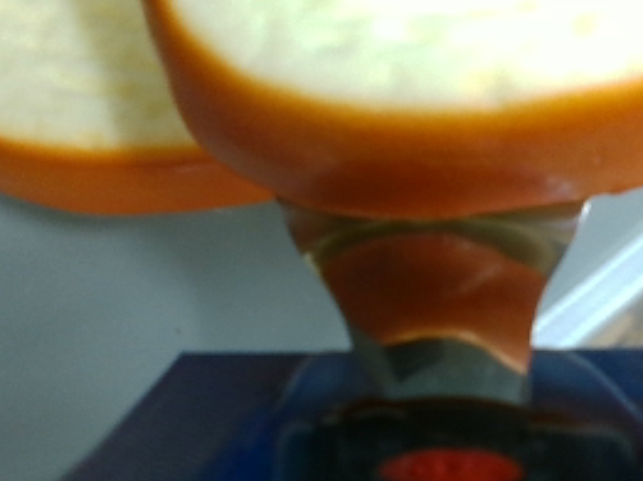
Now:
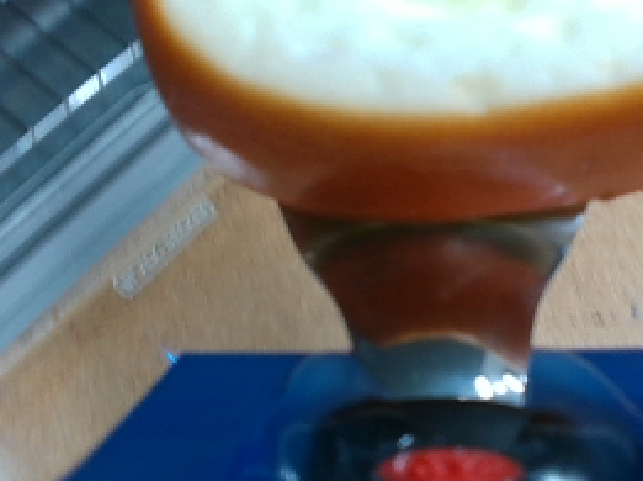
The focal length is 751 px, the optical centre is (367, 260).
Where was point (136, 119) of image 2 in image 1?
out of view
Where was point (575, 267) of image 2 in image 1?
out of view
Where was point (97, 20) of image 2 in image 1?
out of view
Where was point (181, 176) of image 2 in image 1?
out of view
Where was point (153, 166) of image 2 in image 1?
out of view
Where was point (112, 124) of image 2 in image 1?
out of view
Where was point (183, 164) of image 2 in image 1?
out of view
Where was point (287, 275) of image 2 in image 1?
out of view
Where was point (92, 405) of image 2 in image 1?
out of view
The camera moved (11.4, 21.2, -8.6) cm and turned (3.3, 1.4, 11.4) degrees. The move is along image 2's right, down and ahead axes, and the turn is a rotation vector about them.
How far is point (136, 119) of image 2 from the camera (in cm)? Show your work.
Match in image 1: out of view, so can't triangulate
Estimated depth ≈ 34.8 cm
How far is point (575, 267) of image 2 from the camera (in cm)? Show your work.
Match in image 1: out of view, so can't triangulate
Estimated depth ≈ 42.8 cm
